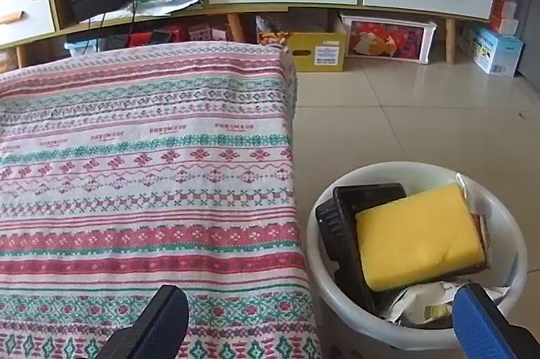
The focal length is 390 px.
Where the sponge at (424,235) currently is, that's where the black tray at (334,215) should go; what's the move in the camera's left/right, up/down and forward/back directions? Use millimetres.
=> right by 63, down by 13 and back by 29
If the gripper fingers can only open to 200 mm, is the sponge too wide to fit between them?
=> No
